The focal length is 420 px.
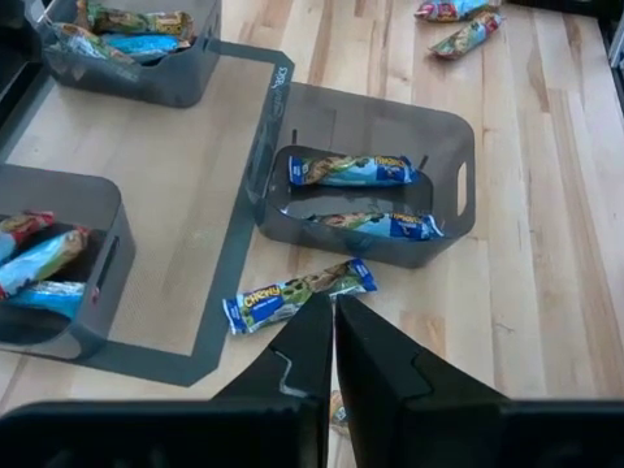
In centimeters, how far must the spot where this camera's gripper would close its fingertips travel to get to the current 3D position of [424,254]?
29.3

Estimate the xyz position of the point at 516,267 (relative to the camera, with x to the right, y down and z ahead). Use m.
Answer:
(0.204, 0.033, 0.427)

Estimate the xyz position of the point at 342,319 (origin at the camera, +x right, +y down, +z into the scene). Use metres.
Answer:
(0.006, 0.018, 0.091)

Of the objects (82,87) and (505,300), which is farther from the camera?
(82,87)

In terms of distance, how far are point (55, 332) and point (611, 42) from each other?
77.7 centimetres

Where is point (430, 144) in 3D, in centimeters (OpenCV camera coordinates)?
(12.1, -9.1, 43.6)

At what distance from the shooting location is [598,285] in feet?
1.400

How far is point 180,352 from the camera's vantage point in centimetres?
35.1

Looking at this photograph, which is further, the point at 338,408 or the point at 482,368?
the point at 482,368

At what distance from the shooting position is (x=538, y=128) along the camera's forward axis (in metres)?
0.523

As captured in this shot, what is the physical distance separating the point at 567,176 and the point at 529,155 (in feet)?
0.154

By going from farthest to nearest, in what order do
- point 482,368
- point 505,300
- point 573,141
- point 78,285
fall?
point 573,141
point 505,300
point 482,368
point 78,285

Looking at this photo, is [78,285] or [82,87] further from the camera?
[82,87]

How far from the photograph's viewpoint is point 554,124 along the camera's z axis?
52.9 centimetres

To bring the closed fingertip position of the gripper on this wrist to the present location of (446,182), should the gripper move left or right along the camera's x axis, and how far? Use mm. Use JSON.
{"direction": "right", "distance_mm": 130}

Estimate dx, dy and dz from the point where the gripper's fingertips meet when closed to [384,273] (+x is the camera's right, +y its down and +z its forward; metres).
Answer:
(0.063, 0.018, 0.297)

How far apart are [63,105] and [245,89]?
20.8 cm

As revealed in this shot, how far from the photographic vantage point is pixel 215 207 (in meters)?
0.423

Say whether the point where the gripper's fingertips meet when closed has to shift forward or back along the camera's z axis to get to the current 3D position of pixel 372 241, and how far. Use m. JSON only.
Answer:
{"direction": "forward", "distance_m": 0.275}

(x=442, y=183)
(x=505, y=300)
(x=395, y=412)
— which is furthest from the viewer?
(x=442, y=183)

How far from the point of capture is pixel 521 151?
502mm

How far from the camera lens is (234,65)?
0.522 metres

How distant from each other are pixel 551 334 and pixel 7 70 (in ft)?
1.583

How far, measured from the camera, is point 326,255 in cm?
41.0

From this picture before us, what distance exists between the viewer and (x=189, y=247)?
1.308 ft

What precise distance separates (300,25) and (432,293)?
40.0cm

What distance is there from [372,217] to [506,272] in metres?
0.147
